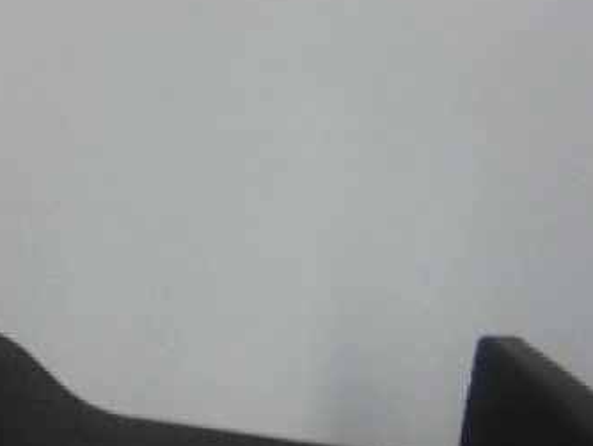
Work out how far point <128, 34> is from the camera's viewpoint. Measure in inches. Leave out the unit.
13.6
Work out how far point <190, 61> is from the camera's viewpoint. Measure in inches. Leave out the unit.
13.5
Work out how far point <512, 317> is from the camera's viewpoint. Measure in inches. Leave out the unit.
12.7
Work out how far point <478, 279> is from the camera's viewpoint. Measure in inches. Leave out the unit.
12.8
